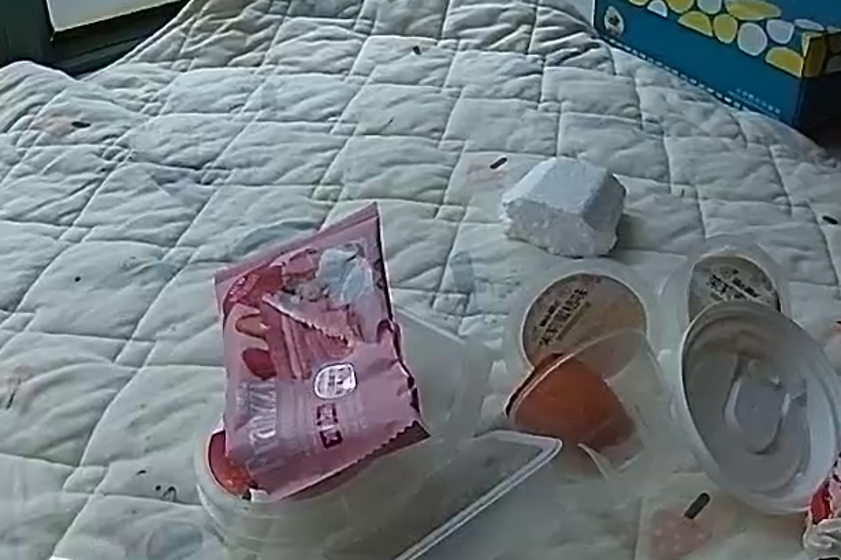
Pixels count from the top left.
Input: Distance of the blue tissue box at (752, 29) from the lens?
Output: 0.55 m
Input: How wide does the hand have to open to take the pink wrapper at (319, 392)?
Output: 0.07 m
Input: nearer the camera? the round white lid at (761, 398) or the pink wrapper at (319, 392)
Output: the pink wrapper
